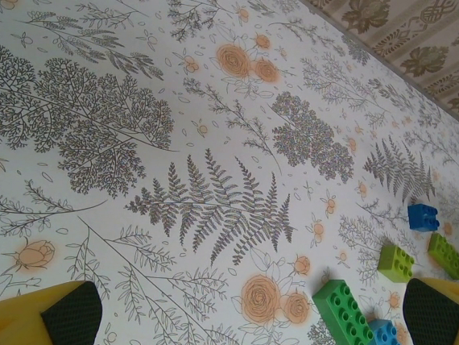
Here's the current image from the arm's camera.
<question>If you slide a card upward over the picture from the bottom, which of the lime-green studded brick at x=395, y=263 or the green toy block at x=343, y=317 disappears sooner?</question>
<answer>the green toy block</answer>
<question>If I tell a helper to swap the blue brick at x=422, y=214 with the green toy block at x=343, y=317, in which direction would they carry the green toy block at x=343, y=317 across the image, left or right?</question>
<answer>right</answer>
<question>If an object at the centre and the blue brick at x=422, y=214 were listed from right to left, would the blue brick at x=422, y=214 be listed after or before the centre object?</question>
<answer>before</answer>
